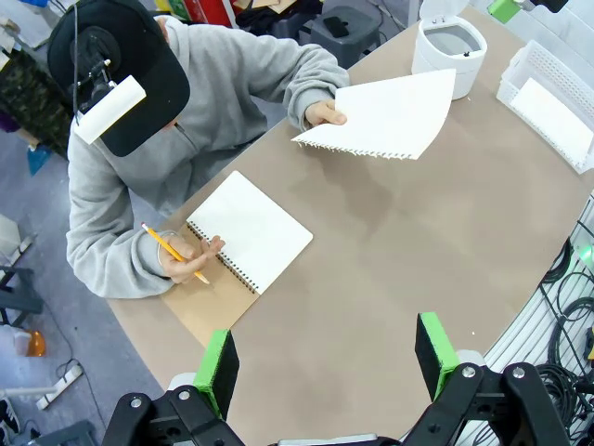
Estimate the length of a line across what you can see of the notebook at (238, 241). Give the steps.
Real span ≈ 28.1 cm
Edges: (173, 311), (275, 203)
Span in the image = √((275 − 173)² + (311 − 203)²) = 149 px
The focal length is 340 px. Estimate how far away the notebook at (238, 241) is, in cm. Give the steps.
Depth = focal length × real span / span in the image = 340 × 28.1 / 149 = 64.1 cm
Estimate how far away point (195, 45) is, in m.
0.55
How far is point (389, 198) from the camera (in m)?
0.60
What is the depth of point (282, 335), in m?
0.55
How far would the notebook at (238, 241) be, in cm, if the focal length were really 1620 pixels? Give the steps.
Depth = focal length × real span / span in the image = 1620 × 28.1 / 149 = 305.5 cm
